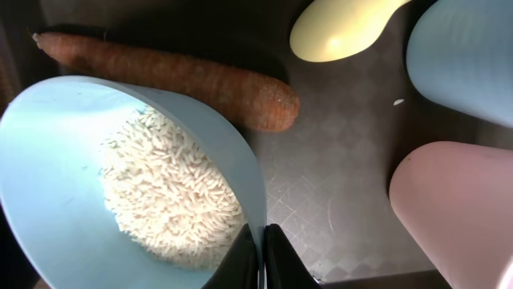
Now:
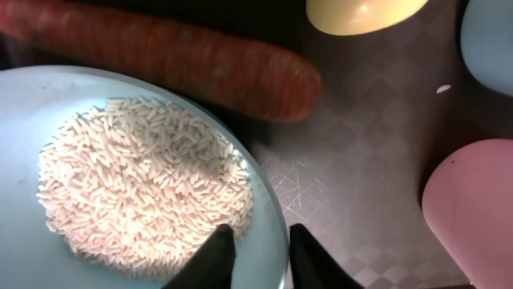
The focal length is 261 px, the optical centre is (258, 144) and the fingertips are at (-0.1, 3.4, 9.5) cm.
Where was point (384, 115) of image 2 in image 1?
[354, 123]
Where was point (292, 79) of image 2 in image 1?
[276, 104]
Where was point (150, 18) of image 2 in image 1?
[173, 58]
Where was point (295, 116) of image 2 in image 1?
[279, 128]
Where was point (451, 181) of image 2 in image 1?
[409, 175]
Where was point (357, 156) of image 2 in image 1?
[334, 156]
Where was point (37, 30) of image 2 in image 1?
[92, 67]
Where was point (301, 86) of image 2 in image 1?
[283, 108]
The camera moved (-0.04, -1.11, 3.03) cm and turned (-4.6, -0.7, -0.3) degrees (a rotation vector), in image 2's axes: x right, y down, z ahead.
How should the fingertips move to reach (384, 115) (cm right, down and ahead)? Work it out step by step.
Match in image 1: (354, 123)
Lens distortion: small
Corrected for the turn = (354, 123) rotated by (4.6, 0.7, 0.3) degrees = (359, 102)
Shift in x = 359 − 384 = -25 px
Pixels from centre = 359 − 258 = 101 px
Depth = (focal length × move right − pixels from centre × move ahead) / shift = (261 × (-0.04) − 101 × 3.03) / (-25) = (-10.44 − 306.03) / (-25) = -316.47 / (-25) = 12.7 cm
Right of the camera = (x − centre x) × depth / focal length = (384 − 258) × 12.7 / 261 = 6.1 cm
Down from the camera = (y − centre y) × depth / focal length = (115 − 144) × 12.7 / 261 = -1.4 cm
From the fingertips = (right, down, depth) − fingertips = (6.1, -1.4, 12.7) − (-0.1, 3.4, 9.5) = (6.2, -4.8, 3.2) cm
If I closed now, would that point be between the fingertips? no
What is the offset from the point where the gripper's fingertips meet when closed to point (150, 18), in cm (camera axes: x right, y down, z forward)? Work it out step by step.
Match in image 1: (173, 58)
Lens distortion: small
Corrected for the turn = (173, 58) rotated by (4.6, 0.7, 0.3) degrees = (174, 34)
Shift in x = 174 − 150 = 24 px
Pixels from centre = 174 − 258 = -84 px
Depth = (focal length × move right − pixels from centre × move ahead) / shift = (261 × (-0.04) − (-84) × 3.03) / 24 = (-10.44 − (-254.52)) / 24 = 244.08 / 24 = 10.2 cm
Right of the camera = (x − centre x) × depth / focal length = (150 − 258) × 10.2 / 261 = -4.2 cm
Down from the camera = (y − centre y) × depth / focal length = (18 − 144) × 10.2 / 261 = -4.9 cm
From the fingertips = (right, down, depth) − fingertips = (-4.2, -4.9, 10.2) − (-0.1, 3.4, 9.5) = (-4.1, -8.3, 0.7) cm
If I closed now, would that point be between the fingertips? no
